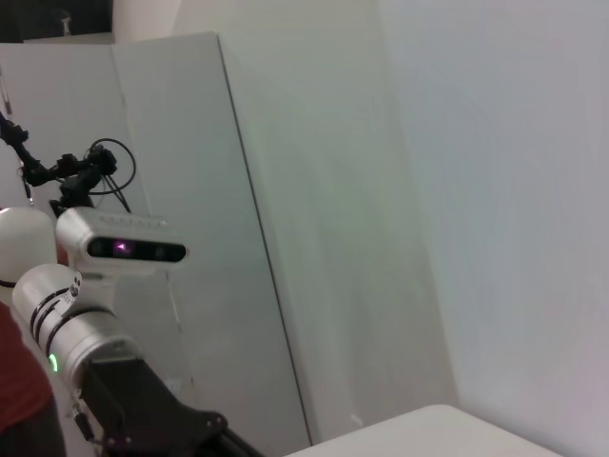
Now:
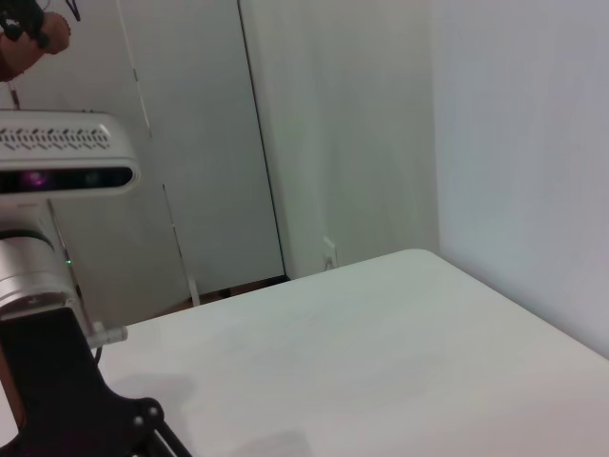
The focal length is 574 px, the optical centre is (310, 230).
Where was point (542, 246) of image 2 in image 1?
[545, 385]
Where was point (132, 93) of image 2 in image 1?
[163, 291]
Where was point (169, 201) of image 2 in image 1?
[196, 391]
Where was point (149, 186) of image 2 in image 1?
[177, 377]
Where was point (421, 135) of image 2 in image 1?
[428, 303]
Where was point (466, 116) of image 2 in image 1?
[460, 279]
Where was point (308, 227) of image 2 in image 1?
[334, 406]
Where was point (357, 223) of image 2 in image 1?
[381, 395]
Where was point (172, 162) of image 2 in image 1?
[199, 352]
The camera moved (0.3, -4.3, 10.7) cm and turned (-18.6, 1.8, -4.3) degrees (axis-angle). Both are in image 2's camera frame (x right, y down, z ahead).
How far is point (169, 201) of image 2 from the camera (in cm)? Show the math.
Match in image 1: (196, 391)
Lens distortion: small
Without the rotation = (196, 391) rotated by (18.6, -1.8, 4.3) degrees = (177, 192)
Shift in y = 192 − 201 = -9 px, too small to triangulate
Estimated depth ≈ 211.8 cm
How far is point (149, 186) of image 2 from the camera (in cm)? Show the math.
Match in image 1: (177, 377)
Lens distortion: small
Without the rotation = (177, 377) rotated by (18.6, -1.8, 4.3) degrees = (158, 177)
Shift in x = 158 − 149 = 9 px, too small to triangulate
Estimated depth ≈ 208.2 cm
